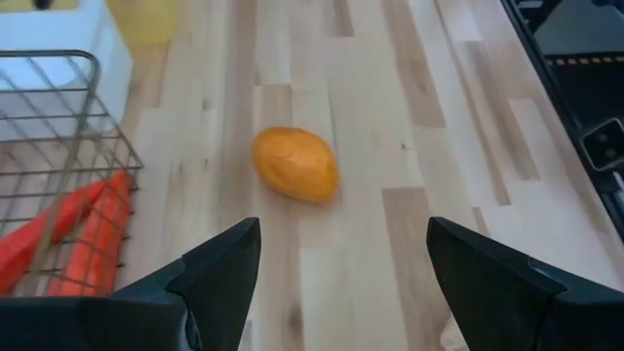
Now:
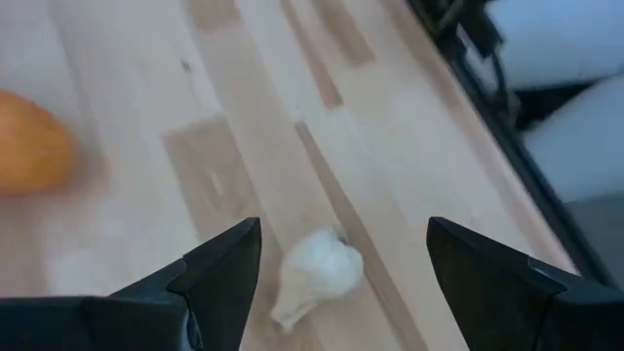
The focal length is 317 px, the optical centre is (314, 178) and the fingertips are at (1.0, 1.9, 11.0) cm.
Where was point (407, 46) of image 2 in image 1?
[566, 174]
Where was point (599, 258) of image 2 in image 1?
out of view
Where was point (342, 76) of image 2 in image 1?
[513, 185]
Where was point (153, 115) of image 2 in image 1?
[377, 174]
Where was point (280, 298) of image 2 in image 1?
[446, 326]
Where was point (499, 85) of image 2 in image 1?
out of view
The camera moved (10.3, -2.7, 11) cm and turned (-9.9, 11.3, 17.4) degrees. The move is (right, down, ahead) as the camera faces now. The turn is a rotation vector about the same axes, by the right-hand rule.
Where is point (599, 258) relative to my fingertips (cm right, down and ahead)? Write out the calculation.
Match in image 1: out of view, so can't triangulate
Depth by eye ≈ 22.1 cm
Right of the camera ≈ 20.1 cm
Down from the camera ≈ 5.7 cm
From the fingertips = (right, down, depth) - fingertips = (20.1, 5.7, 22.1) - (1.0, 1.9, 11.0) = (19.1, 3.8, 11.1) cm
Between the fingers? no
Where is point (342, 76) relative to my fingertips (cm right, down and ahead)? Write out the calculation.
Match in image 1: (513, 185)
Lens distortion: small
Without the rotation = (513, 185) rotated by (9.9, -11.3, -17.4) degrees = (425, 85)
Disparity in x = 425 - 342 = 83 px
Pixels from centre = 425 - 314 = 111 px
Depth = (focal length * move right - pixels from centre * move ahead) / disparity = (317 * 10.3 - 111 * 11) / 83 = (3265.1 - 1221) / 83 = 2044.1 / 83 = 24.6 cm
Right of the camera = (x - centre x) * depth / focal length = (342 - 314) * 24.6 / 317 = 2.2 cm
Down from the camera = (y - centre y) * depth / focal length = (76 - 178) * 24.6 / 317 = -7.9 cm
From the fingertips = (right, down, depth) - fingertips = (2.2, -7.9, 24.6) - (1.0, 1.9, 11.0) = (1.2, -9.8, 13.6) cm
Between the fingers? no
